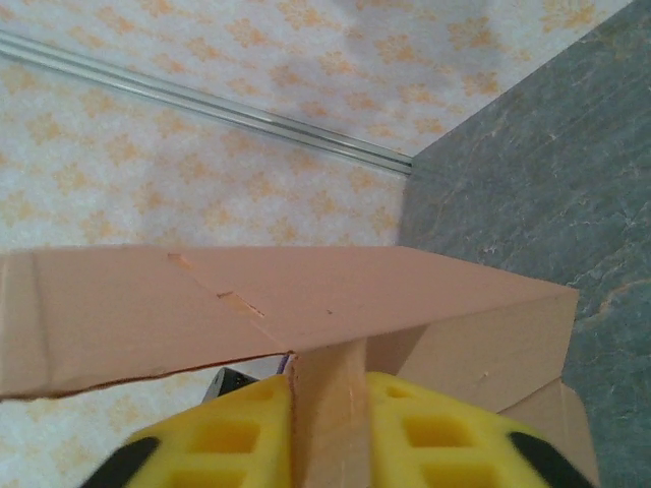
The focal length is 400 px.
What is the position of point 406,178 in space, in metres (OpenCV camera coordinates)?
(0.156, -0.127, 0.809)

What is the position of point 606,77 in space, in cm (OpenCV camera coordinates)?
(25.6, -15.1, 36.4)

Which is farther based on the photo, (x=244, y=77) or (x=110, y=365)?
(x=244, y=77)

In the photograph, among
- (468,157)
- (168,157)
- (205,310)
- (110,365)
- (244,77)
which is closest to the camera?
(110,365)

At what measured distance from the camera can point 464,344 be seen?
12.3 cm

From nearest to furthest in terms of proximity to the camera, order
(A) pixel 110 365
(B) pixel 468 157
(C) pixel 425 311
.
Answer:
1. (A) pixel 110 365
2. (C) pixel 425 311
3. (B) pixel 468 157

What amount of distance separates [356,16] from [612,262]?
0.363 metres

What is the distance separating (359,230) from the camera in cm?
78.1

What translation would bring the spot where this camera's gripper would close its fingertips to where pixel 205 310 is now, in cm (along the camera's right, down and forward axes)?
(-3.0, -1.8, 0.3)

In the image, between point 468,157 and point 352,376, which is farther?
point 468,157

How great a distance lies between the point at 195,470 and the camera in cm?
5.8

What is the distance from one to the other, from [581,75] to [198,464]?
0.476m

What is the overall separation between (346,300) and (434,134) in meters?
0.623

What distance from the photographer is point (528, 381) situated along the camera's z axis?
6.03 inches

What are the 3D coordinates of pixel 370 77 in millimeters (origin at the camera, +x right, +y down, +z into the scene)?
(58, -231, 563)

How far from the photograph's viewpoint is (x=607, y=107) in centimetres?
35.5

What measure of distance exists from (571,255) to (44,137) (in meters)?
0.783

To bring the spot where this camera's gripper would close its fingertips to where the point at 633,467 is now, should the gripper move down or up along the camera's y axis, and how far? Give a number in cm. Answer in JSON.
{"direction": "down", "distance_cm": 11.7}

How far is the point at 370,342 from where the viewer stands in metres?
0.094

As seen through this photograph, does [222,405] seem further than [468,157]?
No

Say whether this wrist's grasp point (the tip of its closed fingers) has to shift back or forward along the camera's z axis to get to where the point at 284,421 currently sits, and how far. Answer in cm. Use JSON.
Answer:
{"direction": "back", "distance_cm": 2.5}

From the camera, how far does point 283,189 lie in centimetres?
75.2

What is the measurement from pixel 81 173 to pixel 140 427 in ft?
1.410

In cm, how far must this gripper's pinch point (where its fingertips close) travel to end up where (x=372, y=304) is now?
3.3

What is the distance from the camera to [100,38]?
0.603 m

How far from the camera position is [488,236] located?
483 mm

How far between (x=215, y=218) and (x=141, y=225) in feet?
0.405
